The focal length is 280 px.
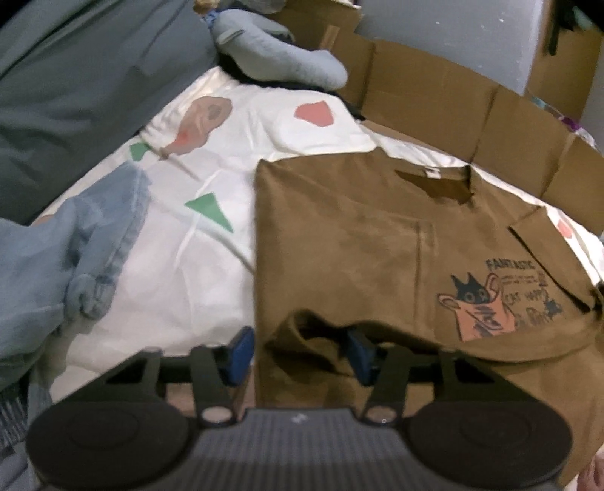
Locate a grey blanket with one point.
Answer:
(76, 94)

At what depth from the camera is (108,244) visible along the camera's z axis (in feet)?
0.609

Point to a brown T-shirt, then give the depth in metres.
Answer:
[370,242], 0.251 metres

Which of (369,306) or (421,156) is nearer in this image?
(369,306)

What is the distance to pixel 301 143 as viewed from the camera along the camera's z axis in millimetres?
352

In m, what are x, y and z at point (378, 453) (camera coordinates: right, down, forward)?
(0.016, 0.037, 0.046)

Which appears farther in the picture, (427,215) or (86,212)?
(427,215)

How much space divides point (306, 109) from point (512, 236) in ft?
1.156

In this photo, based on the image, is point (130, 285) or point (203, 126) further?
point (203, 126)

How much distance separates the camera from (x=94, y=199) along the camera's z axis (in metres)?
0.235

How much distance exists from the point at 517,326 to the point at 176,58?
0.553m

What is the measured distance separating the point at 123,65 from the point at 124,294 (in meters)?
0.312

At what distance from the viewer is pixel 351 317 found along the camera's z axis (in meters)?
0.192

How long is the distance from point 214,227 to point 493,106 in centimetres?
60.5

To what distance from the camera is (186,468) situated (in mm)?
40

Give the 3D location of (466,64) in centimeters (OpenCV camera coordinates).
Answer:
(36.4, -44.2, 41.0)

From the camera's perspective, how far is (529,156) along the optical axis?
0.429 meters

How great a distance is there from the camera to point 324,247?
23.3cm

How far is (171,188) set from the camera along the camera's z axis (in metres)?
0.270

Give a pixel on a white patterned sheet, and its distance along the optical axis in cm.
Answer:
(181, 242), 22.5 cm
